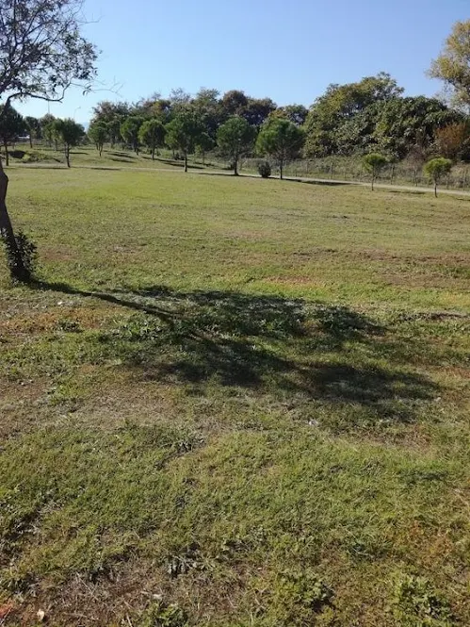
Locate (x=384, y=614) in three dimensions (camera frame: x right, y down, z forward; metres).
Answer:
(0.79, 1.59, 2.72)

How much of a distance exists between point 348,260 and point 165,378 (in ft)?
28.1

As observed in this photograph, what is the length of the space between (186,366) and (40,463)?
86.6 inches

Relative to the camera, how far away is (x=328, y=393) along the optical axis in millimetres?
5211

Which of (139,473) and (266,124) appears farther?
(266,124)

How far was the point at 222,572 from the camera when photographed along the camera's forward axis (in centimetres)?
297

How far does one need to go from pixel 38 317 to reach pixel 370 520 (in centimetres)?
589

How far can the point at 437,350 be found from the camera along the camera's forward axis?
6723 millimetres

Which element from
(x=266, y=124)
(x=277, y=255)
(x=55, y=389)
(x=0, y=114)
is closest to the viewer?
(x=55, y=389)

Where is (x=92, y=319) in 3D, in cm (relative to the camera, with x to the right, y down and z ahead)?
(-211, 8, 764)

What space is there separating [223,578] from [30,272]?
8468 millimetres

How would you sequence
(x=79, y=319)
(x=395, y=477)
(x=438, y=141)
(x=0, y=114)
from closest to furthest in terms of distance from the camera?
1. (x=395, y=477)
2. (x=79, y=319)
3. (x=0, y=114)
4. (x=438, y=141)

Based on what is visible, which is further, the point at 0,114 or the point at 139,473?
the point at 0,114

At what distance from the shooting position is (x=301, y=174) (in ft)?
192

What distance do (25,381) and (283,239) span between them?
11.4 m

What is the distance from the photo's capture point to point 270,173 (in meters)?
56.5

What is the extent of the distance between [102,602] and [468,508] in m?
2.43

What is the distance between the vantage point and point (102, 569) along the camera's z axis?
298 cm

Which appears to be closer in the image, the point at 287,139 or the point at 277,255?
the point at 277,255

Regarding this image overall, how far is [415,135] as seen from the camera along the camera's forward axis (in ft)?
178

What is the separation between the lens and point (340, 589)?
9.38ft

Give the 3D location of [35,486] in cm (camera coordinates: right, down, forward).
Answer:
(-142, 124, 366)

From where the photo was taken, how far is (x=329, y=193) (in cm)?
3566
